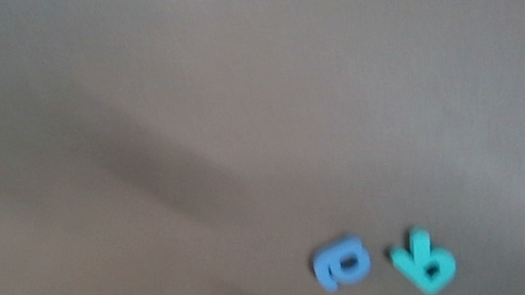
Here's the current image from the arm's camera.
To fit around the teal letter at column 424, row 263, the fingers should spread 33 millimeters.
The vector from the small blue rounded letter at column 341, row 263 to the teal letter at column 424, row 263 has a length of 47 millimeters.
